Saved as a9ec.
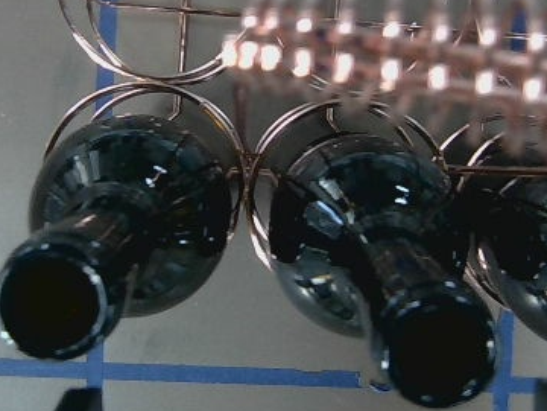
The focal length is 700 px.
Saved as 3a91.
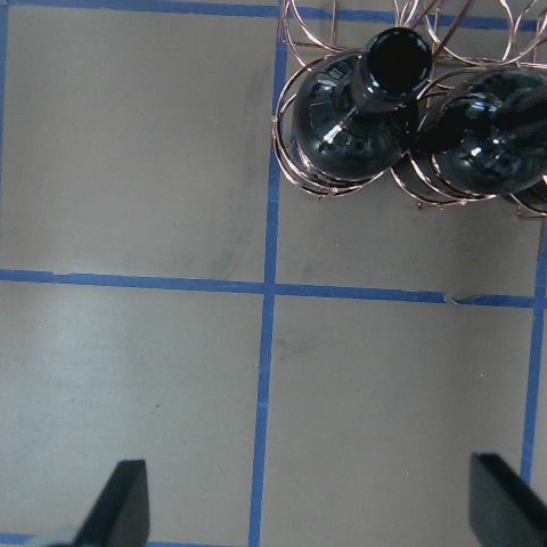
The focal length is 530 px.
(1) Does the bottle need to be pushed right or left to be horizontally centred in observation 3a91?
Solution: left
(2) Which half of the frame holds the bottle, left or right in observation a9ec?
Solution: left
